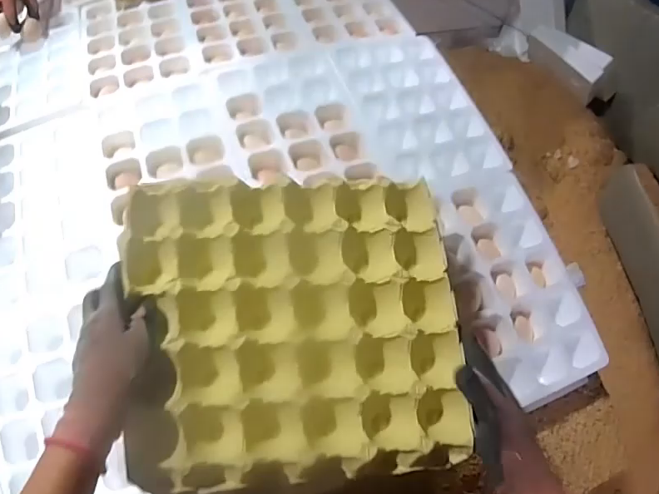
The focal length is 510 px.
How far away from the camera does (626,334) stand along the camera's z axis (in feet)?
4.53

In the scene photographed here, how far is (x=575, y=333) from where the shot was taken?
0.59 metres

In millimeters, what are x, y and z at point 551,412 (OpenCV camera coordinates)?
(297, 212, 607)

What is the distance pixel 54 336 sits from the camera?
0.51 metres

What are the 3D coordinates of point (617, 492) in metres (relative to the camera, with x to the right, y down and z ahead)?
(0.883, 0.710, 1.232)

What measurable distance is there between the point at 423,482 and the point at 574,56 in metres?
1.51

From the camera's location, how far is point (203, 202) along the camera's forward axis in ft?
1.53

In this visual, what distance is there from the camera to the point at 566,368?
22.75 inches

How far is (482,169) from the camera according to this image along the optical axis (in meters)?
0.68

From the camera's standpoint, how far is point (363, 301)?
465mm

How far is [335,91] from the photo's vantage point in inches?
29.13

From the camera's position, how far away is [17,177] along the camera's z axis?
61.6 cm

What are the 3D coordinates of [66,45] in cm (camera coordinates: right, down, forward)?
(-45.0, -36.5, 75.8)
